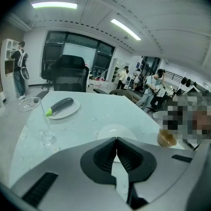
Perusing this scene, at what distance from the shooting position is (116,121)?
30.2 centimetres

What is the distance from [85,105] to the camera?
0.367 m

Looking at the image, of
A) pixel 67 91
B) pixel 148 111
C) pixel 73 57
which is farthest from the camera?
pixel 148 111

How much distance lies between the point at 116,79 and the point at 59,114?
351.9 centimetres

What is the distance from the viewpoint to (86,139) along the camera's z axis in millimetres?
191

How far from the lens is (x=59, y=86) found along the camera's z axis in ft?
2.355

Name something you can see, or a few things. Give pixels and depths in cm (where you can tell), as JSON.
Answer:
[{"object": "brown bowl", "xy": [167, 138]}, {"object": "black office chair", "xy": [68, 76], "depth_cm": 73.4}, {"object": "white plate", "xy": [115, 133], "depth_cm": 23.6}]

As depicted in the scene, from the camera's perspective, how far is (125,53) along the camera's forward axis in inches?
116.14

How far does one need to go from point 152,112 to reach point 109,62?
140.59 inches

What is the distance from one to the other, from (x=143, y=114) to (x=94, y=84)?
3.013m

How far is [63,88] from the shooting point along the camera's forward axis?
746 millimetres

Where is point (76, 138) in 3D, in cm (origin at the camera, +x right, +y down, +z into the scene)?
(-10.0, 10.6, 18.7)

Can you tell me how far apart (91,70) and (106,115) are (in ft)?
11.669

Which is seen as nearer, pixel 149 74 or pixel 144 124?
pixel 144 124

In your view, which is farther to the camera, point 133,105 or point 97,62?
point 97,62

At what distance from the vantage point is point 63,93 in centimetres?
43.1

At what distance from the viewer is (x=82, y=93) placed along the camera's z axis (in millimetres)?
496

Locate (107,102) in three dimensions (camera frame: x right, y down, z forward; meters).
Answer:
(0.010, -0.019, 0.453)
